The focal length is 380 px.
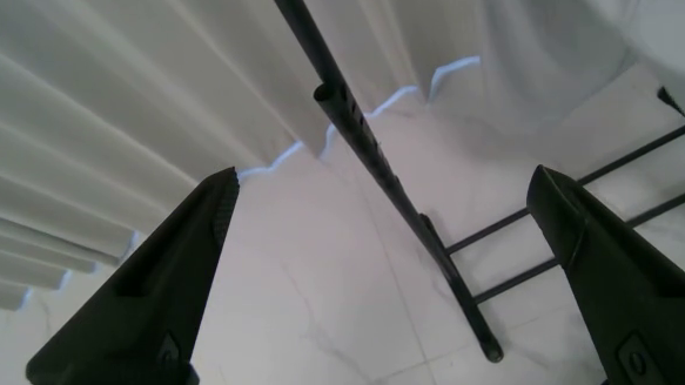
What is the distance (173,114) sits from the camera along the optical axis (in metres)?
1.13

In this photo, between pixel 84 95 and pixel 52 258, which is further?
pixel 52 258

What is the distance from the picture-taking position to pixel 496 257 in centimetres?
95.4

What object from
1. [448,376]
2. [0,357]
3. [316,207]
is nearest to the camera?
[448,376]

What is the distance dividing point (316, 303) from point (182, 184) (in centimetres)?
62.4

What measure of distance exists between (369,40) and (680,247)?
92.6cm

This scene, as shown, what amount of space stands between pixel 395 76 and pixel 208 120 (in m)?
0.61

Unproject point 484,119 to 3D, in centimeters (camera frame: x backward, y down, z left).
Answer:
(-114.4, -22.3, -43.2)

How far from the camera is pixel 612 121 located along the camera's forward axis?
988 millimetres

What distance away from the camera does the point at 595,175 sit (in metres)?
0.94

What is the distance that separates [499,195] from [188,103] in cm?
91.6

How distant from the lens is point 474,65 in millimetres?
1251

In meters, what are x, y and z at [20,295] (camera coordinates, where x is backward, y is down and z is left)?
(-1.568, 0.417, 1.303)

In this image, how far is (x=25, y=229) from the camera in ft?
4.23

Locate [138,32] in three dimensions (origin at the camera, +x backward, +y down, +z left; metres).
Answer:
(-0.899, -0.377, 0.480)

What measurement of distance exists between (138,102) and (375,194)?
72.2 cm

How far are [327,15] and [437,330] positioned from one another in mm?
863

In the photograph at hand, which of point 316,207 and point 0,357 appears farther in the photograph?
point 0,357

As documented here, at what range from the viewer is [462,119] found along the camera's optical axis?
1.18m

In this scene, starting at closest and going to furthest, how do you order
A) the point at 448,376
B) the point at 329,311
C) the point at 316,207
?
the point at 448,376 → the point at 329,311 → the point at 316,207

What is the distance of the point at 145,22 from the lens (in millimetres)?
889

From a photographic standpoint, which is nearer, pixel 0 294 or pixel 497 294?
pixel 497 294

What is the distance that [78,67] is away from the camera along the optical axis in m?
0.93
